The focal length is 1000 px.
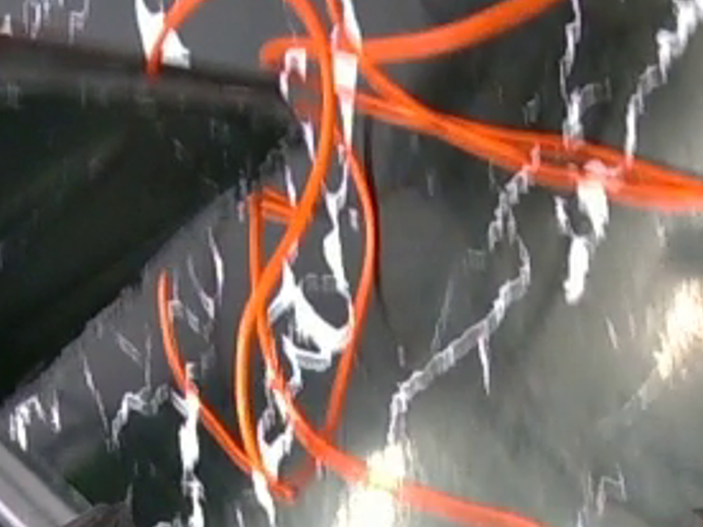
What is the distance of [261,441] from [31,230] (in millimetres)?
122

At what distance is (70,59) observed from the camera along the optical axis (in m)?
0.180

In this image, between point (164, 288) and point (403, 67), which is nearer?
point (403, 67)

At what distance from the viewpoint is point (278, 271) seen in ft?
0.848

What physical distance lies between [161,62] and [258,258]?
0.081m

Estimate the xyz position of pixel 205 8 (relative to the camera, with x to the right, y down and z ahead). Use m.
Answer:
(-0.035, -0.061, 0.254)

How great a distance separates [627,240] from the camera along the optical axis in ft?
0.617

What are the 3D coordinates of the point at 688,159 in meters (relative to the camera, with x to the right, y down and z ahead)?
(0.060, -0.018, 0.176)

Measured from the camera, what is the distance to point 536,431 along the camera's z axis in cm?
21.3

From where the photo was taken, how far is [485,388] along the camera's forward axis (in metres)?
0.220

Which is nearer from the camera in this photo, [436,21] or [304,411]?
[436,21]

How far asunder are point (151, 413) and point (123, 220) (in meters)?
0.144

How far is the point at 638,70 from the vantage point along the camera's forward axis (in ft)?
0.590

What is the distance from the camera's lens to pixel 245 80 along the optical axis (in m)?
0.198

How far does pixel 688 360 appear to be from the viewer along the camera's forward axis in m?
0.184

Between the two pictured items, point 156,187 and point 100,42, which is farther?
point 100,42

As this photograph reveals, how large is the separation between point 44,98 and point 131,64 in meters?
0.022

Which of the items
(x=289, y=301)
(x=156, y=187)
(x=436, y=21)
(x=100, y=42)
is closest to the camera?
(x=156, y=187)

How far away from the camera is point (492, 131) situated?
204 millimetres

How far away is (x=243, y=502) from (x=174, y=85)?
15.0 cm

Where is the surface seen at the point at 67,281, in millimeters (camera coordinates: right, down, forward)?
(-51, 4, 184)

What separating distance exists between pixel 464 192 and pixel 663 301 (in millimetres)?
49

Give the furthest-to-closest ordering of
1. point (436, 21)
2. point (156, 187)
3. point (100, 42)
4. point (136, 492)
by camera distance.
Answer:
point (136, 492)
point (100, 42)
point (436, 21)
point (156, 187)
